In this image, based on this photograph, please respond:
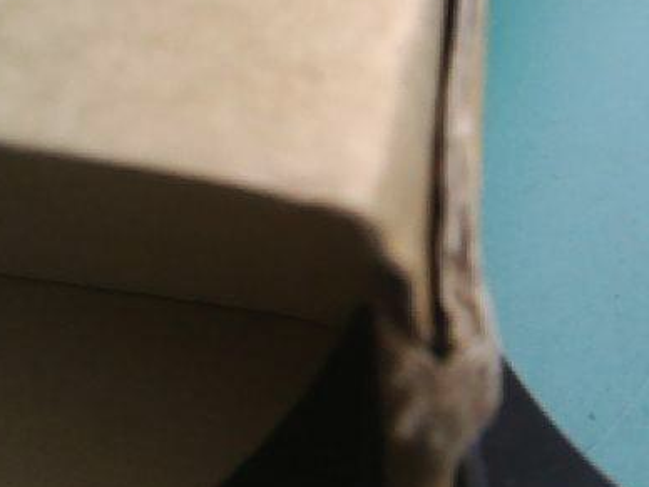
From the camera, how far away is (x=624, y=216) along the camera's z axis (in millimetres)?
257

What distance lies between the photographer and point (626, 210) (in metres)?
0.258

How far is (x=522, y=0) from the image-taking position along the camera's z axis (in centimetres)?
30.5

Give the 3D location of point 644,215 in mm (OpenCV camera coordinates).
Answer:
(102, -9, 257)

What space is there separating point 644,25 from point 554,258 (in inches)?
4.31

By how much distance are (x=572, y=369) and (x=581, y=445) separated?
21mm

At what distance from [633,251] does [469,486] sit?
0.634 ft

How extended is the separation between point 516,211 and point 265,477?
19.5 centimetres

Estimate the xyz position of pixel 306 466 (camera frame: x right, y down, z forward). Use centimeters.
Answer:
(-0.1, 2.1, 8.1)

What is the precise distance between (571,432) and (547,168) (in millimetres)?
86

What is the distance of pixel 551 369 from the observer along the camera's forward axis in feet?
0.772

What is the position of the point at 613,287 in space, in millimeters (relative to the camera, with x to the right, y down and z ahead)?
(87, 13, 246)

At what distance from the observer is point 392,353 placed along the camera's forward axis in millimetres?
104

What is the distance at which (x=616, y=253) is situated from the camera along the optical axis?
25.1 centimetres

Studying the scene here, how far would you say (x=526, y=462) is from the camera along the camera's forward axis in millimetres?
81

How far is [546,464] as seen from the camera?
0.080m

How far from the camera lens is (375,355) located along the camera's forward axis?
4.05 inches
